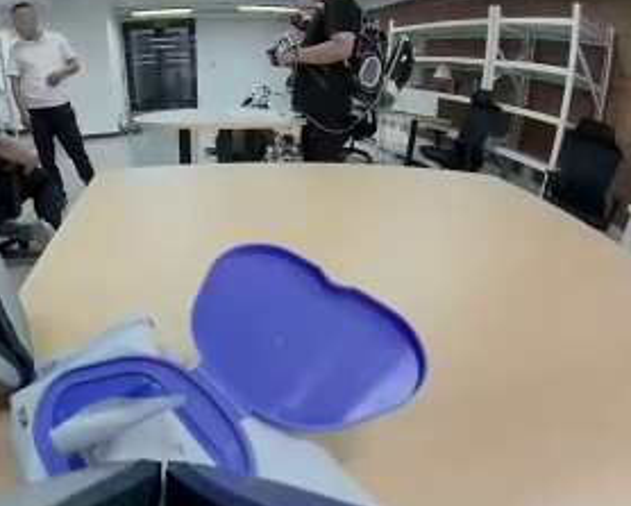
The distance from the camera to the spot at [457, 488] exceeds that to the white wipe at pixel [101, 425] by 7.1 cm.
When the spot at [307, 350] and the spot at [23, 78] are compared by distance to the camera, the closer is the spot at [307, 350].
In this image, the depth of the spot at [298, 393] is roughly 13.8 cm.
